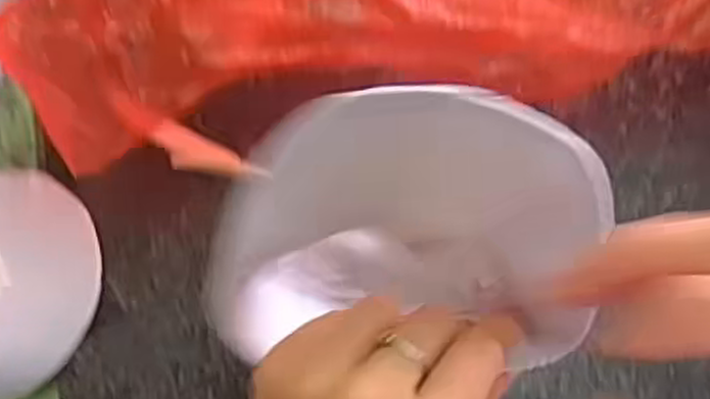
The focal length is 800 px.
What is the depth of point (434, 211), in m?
0.254
